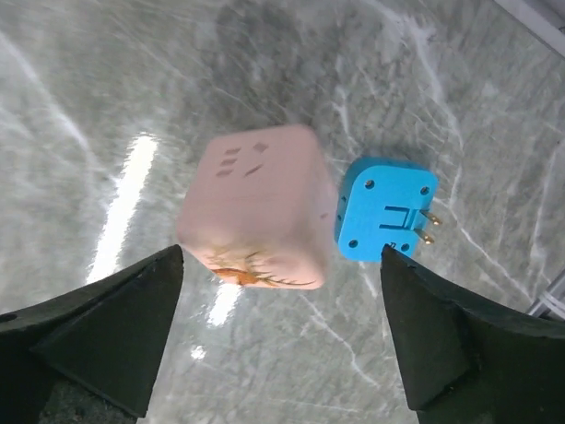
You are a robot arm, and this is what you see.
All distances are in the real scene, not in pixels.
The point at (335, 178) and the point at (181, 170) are 91 millimeters apart.
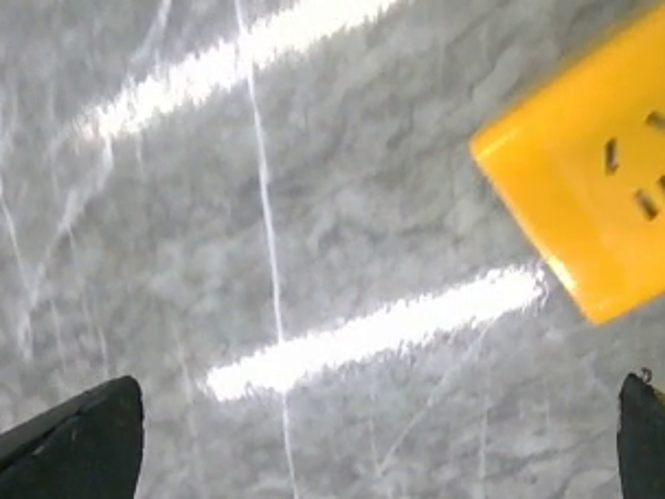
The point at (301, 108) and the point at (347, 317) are 73 millimeters apart.
